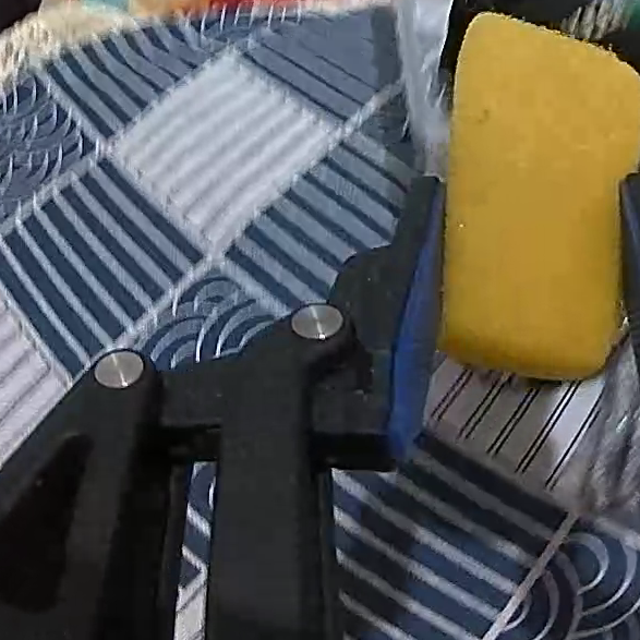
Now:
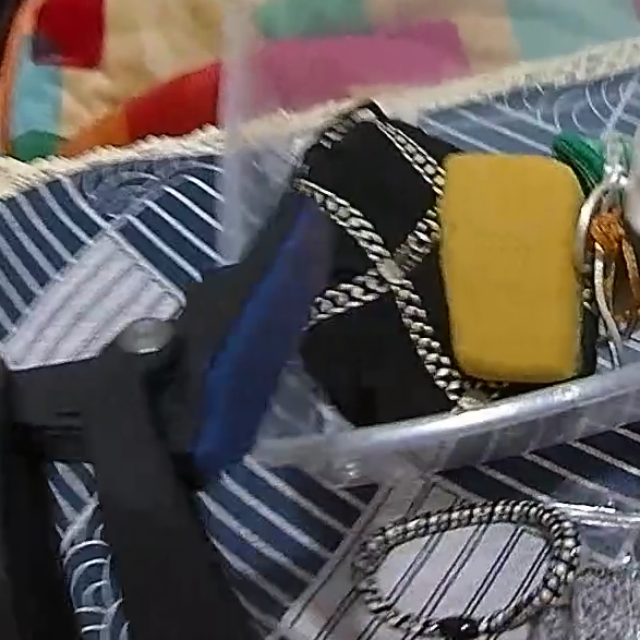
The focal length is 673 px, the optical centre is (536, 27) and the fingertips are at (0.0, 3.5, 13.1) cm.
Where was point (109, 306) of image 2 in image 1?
[222, 113]
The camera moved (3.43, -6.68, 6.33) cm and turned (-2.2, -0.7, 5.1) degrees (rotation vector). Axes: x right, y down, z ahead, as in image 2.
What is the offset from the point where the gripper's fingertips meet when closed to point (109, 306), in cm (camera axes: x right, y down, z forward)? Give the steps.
Same point in image 1: (222, 113)
Lens distortion: too large to triangulate
Depth by eye ≈ 19.3 cm
Right of the camera ≈ -15.6 cm
Down from the camera ≈ 10.2 cm
From the fingertips = (right, down, depth) − fingertips = (-15.6, 10.2, 19.3) − (0.0, 3.5, 13.1) = (-15.6, 6.7, 6.2) cm
Would closing now pinch that exact spot? no
